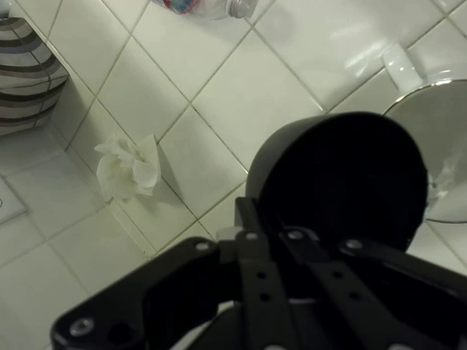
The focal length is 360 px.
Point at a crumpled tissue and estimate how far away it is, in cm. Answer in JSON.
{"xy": [129, 167], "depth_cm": 49.0}
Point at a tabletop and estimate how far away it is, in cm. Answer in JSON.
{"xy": [262, 107], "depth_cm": 37.7}
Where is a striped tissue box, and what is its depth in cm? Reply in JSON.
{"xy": [9, 80], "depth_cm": 44.5}
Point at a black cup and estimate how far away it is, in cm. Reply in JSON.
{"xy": [337, 185], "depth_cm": 20.6}
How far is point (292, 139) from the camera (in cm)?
16.2
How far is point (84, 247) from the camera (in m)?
0.53
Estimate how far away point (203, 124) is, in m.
0.42
